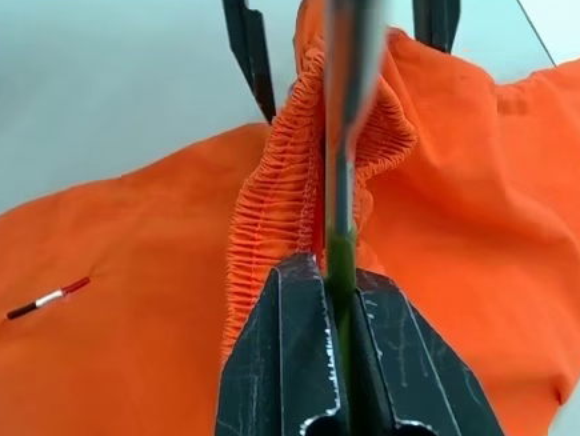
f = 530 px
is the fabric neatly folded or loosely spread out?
loosely spread out
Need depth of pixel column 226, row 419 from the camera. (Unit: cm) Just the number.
6.0
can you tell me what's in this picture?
a dark gripper is over a bright orange piece of cloth with a gathered elastic band, lying on a pale surface with a small striped stick on the left.
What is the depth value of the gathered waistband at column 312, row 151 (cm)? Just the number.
12.0
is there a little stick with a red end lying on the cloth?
yes, on the left side
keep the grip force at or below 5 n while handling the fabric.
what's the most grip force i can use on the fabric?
you can use up to 5 n.
